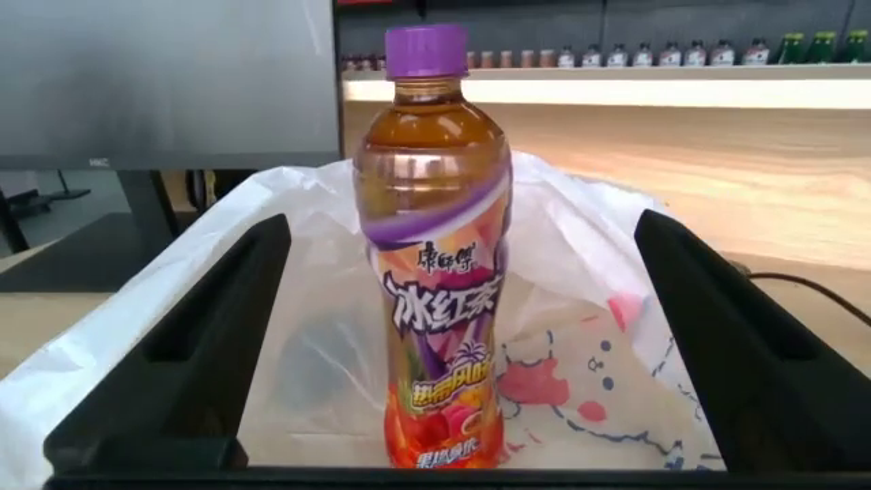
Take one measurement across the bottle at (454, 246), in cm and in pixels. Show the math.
Physical size ≈ 5.4 cm
Edge pixels: (368, 246), (505, 246)
Size in pixels = 505 − 368 = 137 px
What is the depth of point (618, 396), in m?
0.275
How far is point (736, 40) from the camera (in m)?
1.516
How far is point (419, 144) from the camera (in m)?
0.159
